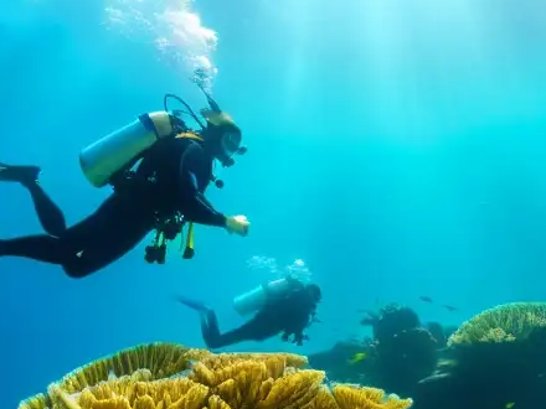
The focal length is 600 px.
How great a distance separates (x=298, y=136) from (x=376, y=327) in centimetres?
4671

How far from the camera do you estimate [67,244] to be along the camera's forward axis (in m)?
6.72

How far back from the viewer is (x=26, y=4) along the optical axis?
3668cm

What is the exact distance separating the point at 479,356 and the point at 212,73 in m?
35.6

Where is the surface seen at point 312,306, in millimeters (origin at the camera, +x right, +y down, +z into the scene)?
(777, 2098, 12442)

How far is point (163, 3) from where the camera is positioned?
114ft

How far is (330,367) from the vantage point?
13948 millimetres

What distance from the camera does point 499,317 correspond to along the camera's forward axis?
1048 centimetres

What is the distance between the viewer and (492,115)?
188 feet

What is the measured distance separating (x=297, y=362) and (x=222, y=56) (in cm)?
3746

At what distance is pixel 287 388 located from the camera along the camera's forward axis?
3542mm

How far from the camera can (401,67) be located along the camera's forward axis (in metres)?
45.1

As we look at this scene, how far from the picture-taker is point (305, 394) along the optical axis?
3.72 metres

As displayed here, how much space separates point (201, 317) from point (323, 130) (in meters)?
44.6

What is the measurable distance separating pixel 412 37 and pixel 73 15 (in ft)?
73.0

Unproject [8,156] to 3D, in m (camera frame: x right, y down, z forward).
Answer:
(-28.97, -5.28, 63.61)

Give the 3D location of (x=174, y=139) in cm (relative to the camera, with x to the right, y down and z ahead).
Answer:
(-109, -72, 646)

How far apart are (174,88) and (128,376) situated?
43.7 m
